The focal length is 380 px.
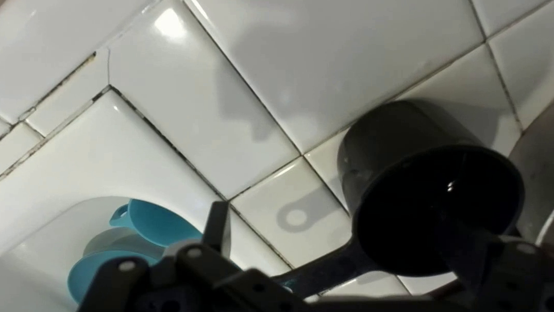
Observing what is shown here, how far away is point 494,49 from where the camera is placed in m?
0.197

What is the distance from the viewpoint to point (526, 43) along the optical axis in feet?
0.644

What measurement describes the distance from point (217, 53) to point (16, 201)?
0.156m

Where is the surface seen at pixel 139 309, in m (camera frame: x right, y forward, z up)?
(-0.037, 0.100, -0.041)

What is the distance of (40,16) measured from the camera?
176mm

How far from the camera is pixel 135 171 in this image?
0.219 m

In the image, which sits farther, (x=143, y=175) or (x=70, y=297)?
(x=70, y=297)

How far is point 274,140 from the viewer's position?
8.51 inches

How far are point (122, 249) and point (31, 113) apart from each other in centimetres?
30.1

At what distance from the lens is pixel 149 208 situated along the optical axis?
407mm

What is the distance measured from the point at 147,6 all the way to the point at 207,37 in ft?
0.100

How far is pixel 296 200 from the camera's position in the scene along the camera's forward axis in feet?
0.783

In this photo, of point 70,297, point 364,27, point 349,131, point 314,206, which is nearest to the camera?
point 364,27

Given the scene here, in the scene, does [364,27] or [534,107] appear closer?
[364,27]

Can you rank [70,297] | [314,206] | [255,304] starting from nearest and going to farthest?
[255,304] < [314,206] < [70,297]

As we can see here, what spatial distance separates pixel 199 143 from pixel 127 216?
0.778 ft

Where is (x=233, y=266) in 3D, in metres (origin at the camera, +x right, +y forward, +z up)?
(-0.012, 0.106, -0.032)

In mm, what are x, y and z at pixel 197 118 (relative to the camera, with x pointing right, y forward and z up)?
(-44, 207, 21)

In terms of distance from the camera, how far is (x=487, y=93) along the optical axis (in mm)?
209

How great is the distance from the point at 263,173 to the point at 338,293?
0.124 meters

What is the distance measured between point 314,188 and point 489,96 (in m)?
0.108

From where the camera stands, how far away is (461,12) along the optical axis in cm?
18.7

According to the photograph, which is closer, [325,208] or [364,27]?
[364,27]
